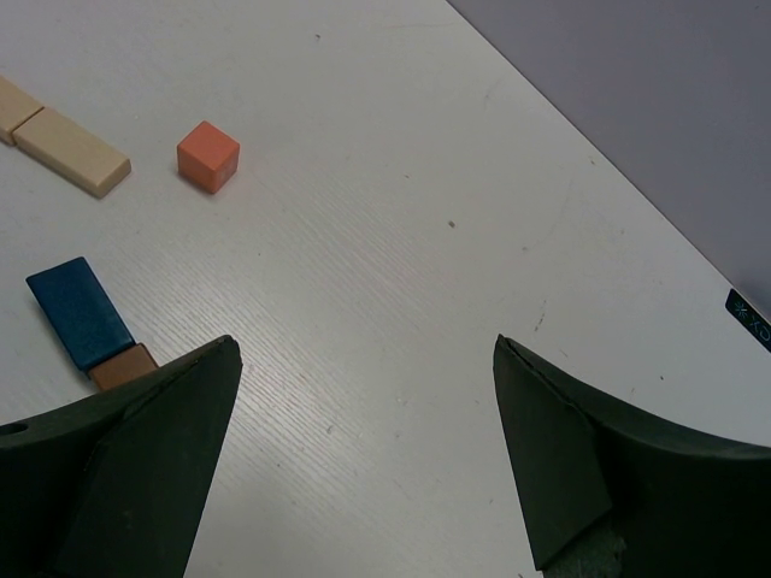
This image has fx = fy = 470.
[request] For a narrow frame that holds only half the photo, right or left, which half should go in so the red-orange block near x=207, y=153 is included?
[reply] Left.
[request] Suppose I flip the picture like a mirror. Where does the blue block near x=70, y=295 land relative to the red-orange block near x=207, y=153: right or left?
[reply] Right.
